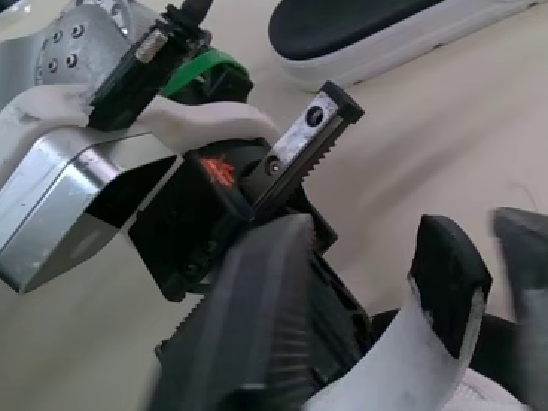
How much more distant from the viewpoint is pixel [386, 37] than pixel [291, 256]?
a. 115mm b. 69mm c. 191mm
c.

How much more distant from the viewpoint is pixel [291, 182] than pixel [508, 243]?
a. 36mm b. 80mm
b.

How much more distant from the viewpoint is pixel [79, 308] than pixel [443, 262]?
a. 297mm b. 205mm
b.

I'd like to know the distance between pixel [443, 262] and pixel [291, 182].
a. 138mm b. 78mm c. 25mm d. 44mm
b.

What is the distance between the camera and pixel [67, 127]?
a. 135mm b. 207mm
a.

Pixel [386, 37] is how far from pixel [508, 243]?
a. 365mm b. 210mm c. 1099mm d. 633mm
b.

